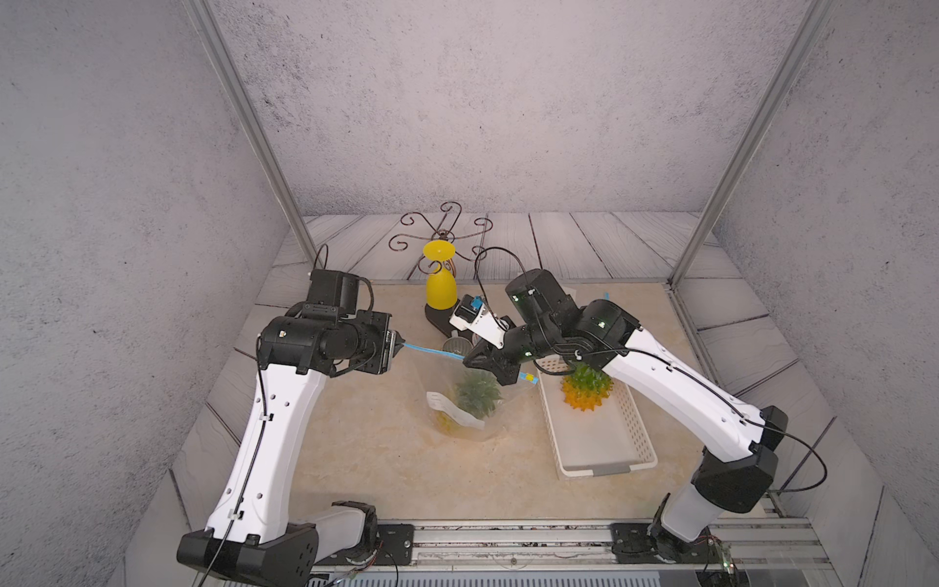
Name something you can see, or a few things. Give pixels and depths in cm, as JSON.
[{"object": "aluminium mounting rail", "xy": [462, 545], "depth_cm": 75.9}]
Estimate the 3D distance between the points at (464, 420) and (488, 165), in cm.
64.5
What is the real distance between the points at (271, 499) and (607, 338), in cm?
41.3
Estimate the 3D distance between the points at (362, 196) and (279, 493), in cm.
82.7
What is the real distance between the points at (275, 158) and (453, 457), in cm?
86.4
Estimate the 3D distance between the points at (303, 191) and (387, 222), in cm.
23.5
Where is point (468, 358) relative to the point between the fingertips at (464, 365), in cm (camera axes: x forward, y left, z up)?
-2.1, -0.8, 1.4
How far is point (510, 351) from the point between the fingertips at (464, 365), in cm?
11.5
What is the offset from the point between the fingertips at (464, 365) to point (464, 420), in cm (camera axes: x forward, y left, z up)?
10.6, 0.4, -13.0
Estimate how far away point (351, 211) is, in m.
1.070
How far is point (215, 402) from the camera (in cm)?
74.9
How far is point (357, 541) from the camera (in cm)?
62.6
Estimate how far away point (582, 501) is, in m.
0.808
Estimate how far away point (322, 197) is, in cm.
103.4
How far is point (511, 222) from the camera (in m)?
1.105
